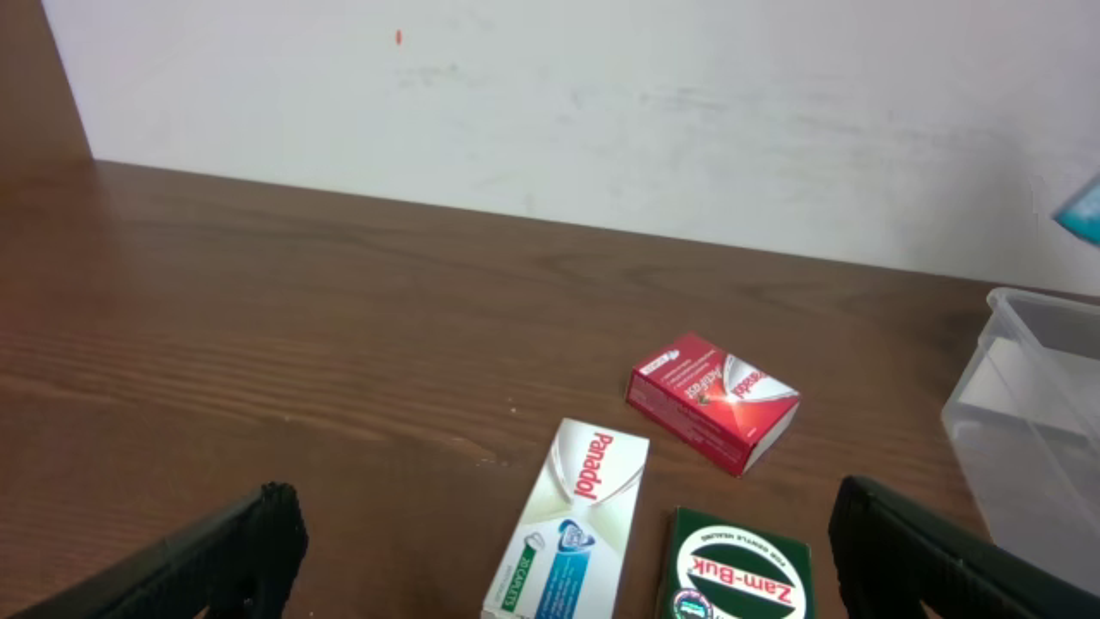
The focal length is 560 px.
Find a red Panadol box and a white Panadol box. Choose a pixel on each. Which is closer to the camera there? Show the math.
Red Panadol box: at (696, 389), depth ≈ 34.5 cm
White Panadol box: at (556, 583), depth ≈ 23.1 cm
Depths: 23.1 < 34.5
Answer: white Panadol box
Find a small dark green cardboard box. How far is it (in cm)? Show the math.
Location: (739, 576)
Edge pixels: (666, 563), (810, 563)
Size in the image = 810 − 666 = 144 px
Actual size ≈ 6.8 cm
Distance from the camera = focal length × actual size / size in the image = 560 × 6.8 / 144 = 26.4 cm
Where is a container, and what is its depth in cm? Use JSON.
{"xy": [1021, 411], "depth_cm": 30.1}
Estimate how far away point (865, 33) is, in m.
0.49
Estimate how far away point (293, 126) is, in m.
0.58
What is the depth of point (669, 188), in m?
0.58
